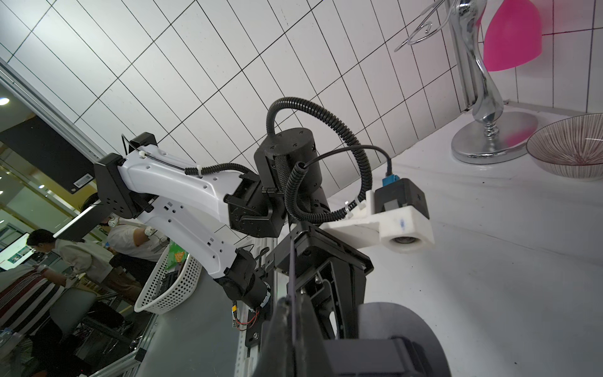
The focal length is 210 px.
Do you think the surface at (x=525, y=116) or the surface at (x=376, y=230) is closer to the camera?

the surface at (x=376, y=230)

in the picture how much farther away the surface at (x=215, y=133) is than the surface at (x=210, y=36)
Answer in centimeters.

approx. 10.1 centimetres

How far is the surface at (x=62, y=19) to the surface at (x=125, y=102)? Answer in centimeters.

approx. 18.8 centimetres

Let me know whether the surface at (x=62, y=19) is farther from the camera than 21 centimetres. (Y/N)

Y

